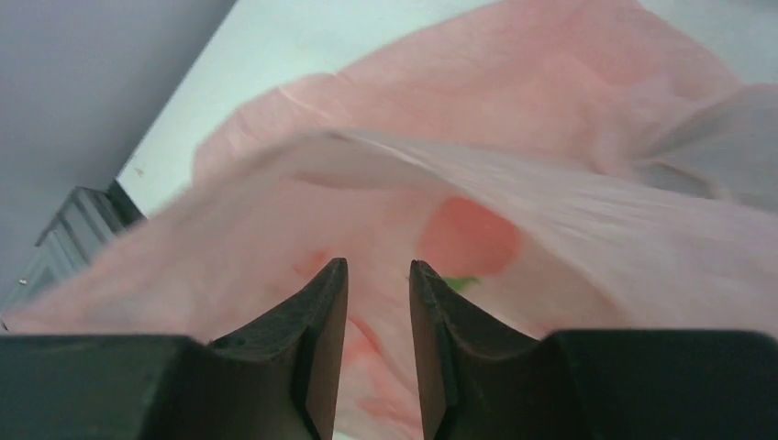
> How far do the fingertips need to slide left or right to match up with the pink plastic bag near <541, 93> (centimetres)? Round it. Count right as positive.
11
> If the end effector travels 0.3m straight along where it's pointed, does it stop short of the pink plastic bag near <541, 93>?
No
